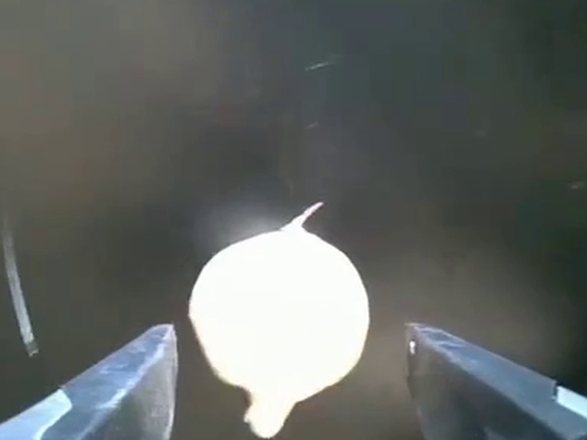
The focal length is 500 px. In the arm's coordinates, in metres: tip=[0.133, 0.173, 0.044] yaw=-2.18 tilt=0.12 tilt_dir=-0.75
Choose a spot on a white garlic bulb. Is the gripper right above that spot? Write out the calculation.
White garlic bulb: at (279, 310)
Going straight down, the gripper lands at: (294, 319)
Gap right in the image ≈ -0.004 m
Gap up in the image ≈ 0.002 m
Image right, in the arm's axes = (cos(yaw), sin(yaw)) = (cos(-2.18), sin(-2.18)) = (-0.572, -0.820)
Image up, in the arm's axes = (-sin(yaw), cos(yaw)) = (0.820, -0.572)
Move = gap right × image right + gap up × image up = -0.004 × (-0.572, -0.820) + 0.002 × (0.820, -0.572) = (0.004, 0.002) m
Target = tip + move = (0.133, 0.173) + (0.004, 0.002) = (0.137, 0.175) m
Length of the move = √(0.004² + 0.002²) = 0.004 m
Lined up (within 0.02 m)? 0.004 < 0.02, so yes
